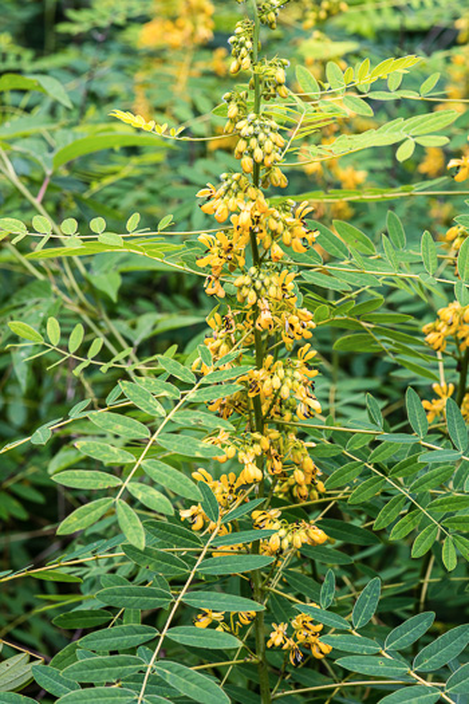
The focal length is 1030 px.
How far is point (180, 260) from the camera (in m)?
0.627
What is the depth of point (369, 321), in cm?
66.5
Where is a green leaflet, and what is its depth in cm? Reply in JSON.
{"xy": [221, 602], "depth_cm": 50.5}
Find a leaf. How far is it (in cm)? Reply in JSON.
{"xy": [101, 145], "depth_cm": 83.1}
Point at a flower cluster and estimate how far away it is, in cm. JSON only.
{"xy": [299, 638], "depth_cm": 56.5}
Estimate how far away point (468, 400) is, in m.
0.657
